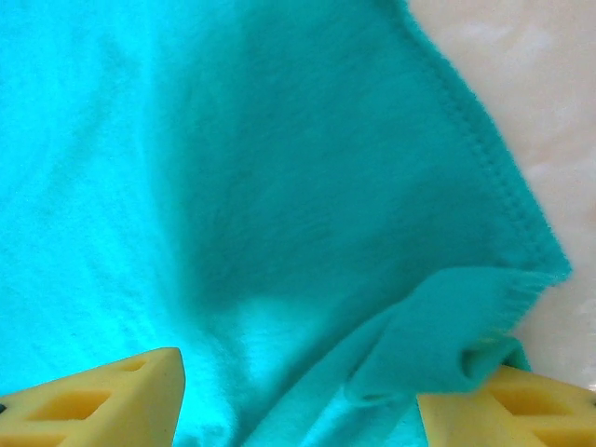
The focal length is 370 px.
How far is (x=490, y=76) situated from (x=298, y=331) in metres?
0.081

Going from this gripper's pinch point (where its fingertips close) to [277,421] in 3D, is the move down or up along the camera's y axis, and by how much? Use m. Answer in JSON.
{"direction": "down", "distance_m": 0.023}

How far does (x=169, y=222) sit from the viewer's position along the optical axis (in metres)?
0.120

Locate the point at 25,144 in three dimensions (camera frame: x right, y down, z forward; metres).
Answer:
(-0.107, -0.032, 0.142)

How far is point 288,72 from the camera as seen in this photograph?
9.7 centimetres

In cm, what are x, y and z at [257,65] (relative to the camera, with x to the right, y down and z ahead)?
(-1.1, -4.4, 10.0)

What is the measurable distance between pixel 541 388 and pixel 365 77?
7.7cm

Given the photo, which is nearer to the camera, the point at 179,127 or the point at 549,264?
the point at 549,264

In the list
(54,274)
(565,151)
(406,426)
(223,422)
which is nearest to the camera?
(565,151)

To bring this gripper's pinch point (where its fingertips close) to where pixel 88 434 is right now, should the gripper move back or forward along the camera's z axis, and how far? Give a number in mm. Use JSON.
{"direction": "back", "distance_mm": 38}

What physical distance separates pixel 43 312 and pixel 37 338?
0.044 feet

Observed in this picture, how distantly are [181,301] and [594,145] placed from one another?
119mm

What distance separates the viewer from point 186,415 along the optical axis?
0.128 meters

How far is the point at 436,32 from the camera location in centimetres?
8.2

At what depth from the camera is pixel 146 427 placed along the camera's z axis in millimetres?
72

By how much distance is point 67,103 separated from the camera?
5.11 inches

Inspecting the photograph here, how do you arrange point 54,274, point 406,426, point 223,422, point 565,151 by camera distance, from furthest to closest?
point 54,274 > point 223,422 > point 406,426 > point 565,151

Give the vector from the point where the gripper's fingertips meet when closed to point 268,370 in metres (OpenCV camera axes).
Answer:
(-0.010, 0.009, 0.020)

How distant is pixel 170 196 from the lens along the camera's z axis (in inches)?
4.64

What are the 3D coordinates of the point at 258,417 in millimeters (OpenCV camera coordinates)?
(-13, 62, 118)

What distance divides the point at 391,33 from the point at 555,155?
0.148ft

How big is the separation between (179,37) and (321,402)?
0.113 meters

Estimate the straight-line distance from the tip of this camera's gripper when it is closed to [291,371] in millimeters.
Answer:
18

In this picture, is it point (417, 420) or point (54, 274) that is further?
point (54, 274)

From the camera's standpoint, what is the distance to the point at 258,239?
10.8 centimetres

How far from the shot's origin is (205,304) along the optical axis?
0.118m
